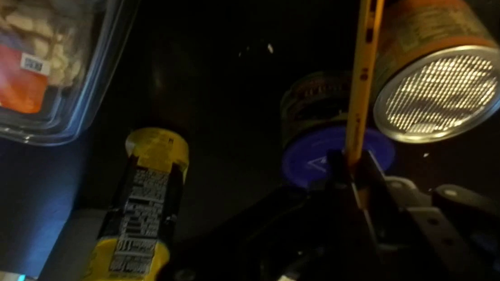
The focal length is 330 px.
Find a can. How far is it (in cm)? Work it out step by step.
Position in the image: (129, 256)
Endpoints: (112, 207), (173, 227)
Span in the image = √((173 − 112)² + (227 − 207)²) = 64 px
Physical span ≈ 4.7 cm
Distance from the camera = focal length × physical span / span in the image = 330 × 4.7 / 64 = 24.2 cm
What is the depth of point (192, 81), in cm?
26.3
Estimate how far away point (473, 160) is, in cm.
38.3
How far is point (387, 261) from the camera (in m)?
0.08
